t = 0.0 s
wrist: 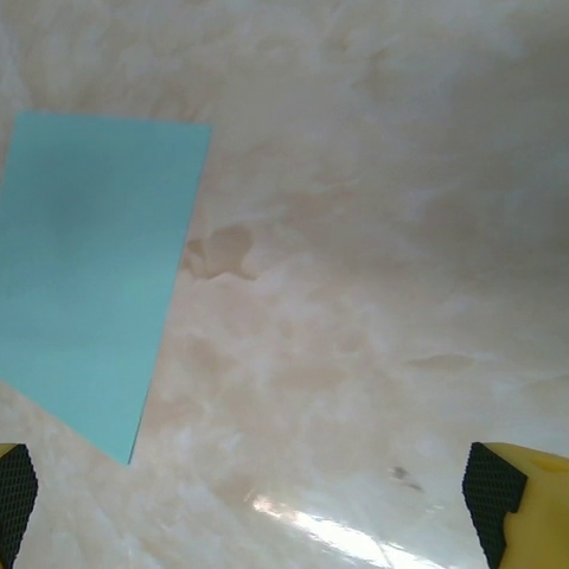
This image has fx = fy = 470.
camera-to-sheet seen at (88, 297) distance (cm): 28.4
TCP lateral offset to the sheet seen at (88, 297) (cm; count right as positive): -9.7
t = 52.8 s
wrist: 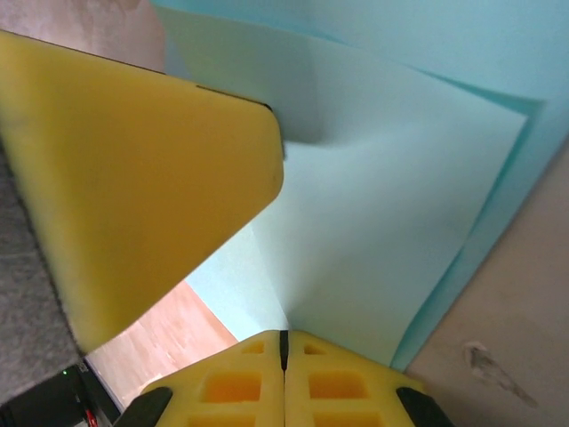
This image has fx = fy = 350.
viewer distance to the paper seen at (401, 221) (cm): 6.2
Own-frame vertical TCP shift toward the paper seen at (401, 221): up
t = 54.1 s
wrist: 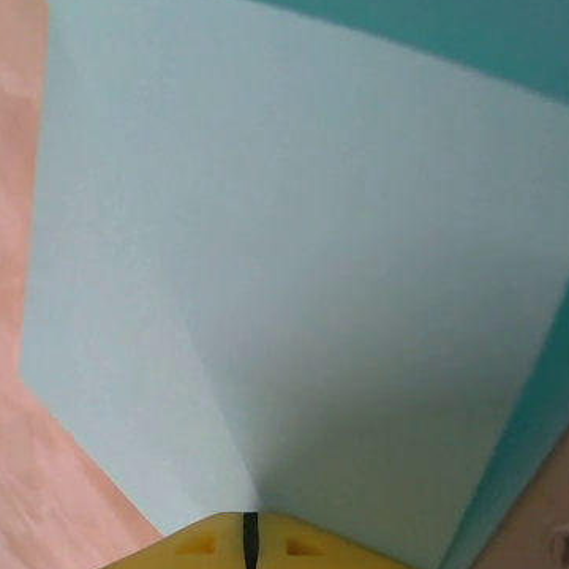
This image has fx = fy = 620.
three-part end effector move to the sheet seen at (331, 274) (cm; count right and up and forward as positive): +0.9, +4.4, +0.1
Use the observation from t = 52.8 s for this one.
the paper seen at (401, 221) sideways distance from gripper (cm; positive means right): +2.0
